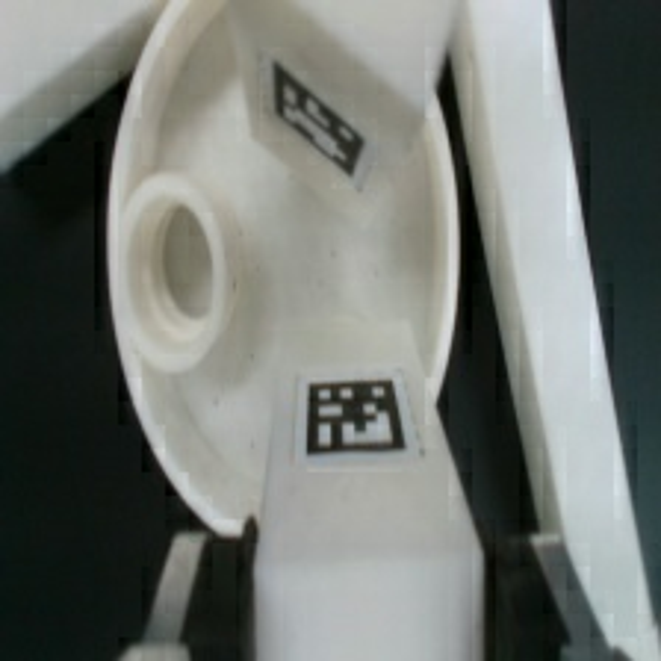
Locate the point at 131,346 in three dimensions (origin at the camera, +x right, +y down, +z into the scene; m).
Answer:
(-0.061, 0.004, 0.141)

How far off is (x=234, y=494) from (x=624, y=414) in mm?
138

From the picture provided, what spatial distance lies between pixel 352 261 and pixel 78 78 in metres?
0.089

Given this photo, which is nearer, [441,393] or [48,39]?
[48,39]

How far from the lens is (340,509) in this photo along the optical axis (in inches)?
3.06

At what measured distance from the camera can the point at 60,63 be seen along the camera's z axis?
5.11 inches

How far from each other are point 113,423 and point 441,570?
0.455ft

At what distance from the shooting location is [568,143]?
129 mm

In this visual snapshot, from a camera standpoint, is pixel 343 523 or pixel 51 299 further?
pixel 51 299

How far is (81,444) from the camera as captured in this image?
0.564 feet

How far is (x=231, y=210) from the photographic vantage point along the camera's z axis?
6.04 inches

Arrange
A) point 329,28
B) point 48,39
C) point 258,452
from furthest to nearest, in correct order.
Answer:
point 258,452
point 48,39
point 329,28

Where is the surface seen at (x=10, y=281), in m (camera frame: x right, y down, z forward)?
(-0.115, -0.009, 0.165)

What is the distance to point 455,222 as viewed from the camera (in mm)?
133

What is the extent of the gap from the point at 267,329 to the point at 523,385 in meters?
0.085

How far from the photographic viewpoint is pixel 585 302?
13.4cm

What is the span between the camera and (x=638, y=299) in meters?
0.163

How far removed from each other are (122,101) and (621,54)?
6.58 inches

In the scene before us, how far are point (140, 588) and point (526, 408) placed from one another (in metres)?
0.145

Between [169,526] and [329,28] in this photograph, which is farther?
[169,526]

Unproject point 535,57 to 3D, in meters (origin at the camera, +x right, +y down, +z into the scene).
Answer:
(0.054, -0.041, 0.127)

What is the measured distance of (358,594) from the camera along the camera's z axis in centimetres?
7.2

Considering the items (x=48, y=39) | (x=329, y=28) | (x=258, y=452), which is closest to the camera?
(x=329, y=28)
